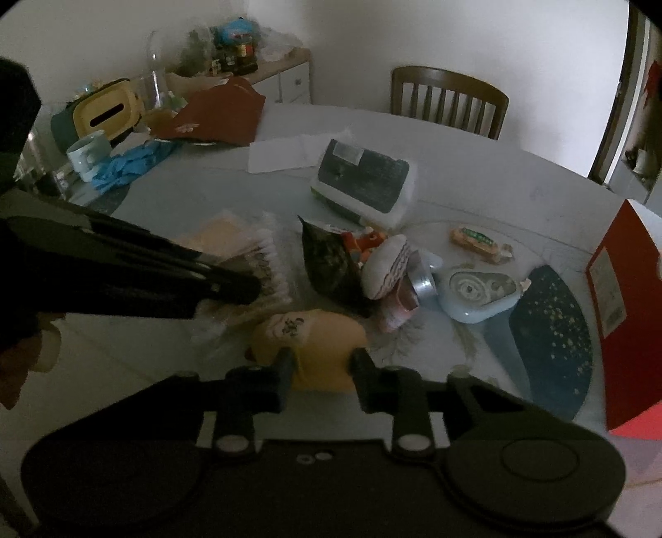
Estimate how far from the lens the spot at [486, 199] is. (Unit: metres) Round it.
0.34 metres
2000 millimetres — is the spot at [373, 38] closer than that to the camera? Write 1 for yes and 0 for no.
1
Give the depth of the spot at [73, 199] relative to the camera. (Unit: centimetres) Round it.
38 centimetres
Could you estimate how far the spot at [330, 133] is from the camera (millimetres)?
460 millimetres
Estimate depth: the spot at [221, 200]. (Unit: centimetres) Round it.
34 centimetres
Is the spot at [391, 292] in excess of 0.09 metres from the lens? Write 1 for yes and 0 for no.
1
